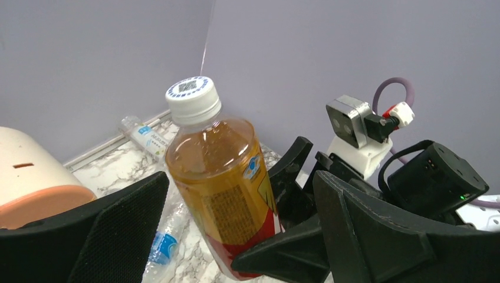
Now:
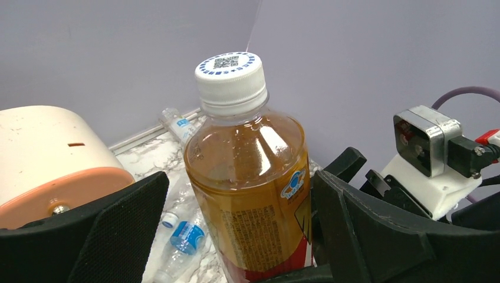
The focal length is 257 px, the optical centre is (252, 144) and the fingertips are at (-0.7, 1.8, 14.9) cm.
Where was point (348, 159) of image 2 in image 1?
[299, 146]
